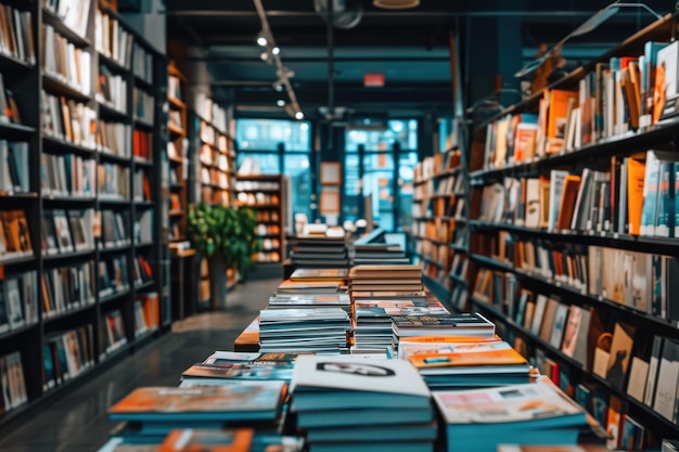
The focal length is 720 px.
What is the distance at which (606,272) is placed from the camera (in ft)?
12.3

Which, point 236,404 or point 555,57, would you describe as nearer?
point 236,404

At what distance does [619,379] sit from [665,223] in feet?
3.04

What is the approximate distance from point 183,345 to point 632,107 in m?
5.15

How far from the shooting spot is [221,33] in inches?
448

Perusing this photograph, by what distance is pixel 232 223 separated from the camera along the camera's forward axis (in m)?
9.66

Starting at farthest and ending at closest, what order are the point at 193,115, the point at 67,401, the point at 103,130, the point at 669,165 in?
1. the point at 193,115
2. the point at 103,130
3. the point at 67,401
4. the point at 669,165

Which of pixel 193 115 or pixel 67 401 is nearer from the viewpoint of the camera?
pixel 67 401

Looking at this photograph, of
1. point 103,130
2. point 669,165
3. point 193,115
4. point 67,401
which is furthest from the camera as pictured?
point 193,115

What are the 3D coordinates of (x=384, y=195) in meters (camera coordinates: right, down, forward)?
(1.32, -0.89, 21.19)

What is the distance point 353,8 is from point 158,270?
359cm

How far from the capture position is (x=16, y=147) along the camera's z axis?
4441 mm

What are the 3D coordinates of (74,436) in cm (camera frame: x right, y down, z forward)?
(-156, 124, 423)

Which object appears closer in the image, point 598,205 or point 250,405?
point 250,405

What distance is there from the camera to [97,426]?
4.43 m

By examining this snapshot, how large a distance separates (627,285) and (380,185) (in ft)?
58.3

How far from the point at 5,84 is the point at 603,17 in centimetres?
383

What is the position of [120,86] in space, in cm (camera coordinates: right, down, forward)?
(-198, -127, 652)

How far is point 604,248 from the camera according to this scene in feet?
12.4

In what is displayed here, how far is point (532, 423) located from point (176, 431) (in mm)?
572

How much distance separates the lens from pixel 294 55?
45.7 feet

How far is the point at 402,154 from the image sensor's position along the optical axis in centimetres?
2094

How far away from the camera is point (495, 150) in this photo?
6.63 m
